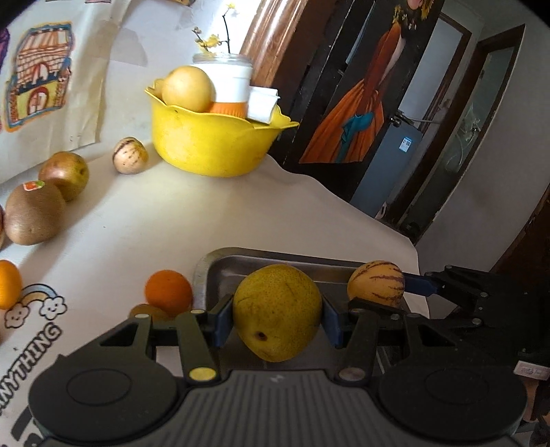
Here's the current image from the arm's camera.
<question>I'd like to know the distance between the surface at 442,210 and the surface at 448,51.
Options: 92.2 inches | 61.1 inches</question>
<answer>61.1 inches</answer>
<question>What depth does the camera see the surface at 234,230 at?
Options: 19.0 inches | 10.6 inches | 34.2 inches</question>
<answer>10.6 inches</answer>
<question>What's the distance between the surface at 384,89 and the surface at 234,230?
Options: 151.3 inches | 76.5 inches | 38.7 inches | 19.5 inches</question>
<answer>38.7 inches</answer>
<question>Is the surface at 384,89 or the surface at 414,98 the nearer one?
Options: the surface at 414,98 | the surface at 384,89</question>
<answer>the surface at 384,89</answer>
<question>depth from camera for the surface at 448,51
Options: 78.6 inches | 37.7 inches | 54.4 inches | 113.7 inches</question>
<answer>54.4 inches</answer>
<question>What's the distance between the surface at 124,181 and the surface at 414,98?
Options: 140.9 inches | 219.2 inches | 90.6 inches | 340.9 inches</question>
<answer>90.6 inches</answer>
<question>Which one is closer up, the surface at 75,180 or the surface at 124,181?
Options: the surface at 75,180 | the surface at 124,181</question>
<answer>the surface at 75,180</answer>
